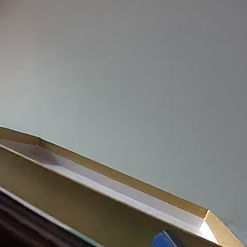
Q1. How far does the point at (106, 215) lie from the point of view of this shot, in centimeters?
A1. About 13.6 cm

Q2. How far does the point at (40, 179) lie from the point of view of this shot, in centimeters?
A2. About 14.6 cm

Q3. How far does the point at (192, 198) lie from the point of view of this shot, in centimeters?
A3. About 64.4 cm

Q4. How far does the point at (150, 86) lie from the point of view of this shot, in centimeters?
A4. About 71.6 cm

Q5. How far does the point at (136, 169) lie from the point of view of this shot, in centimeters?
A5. About 68.5 cm

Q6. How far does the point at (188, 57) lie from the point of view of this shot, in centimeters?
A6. About 70.9 cm

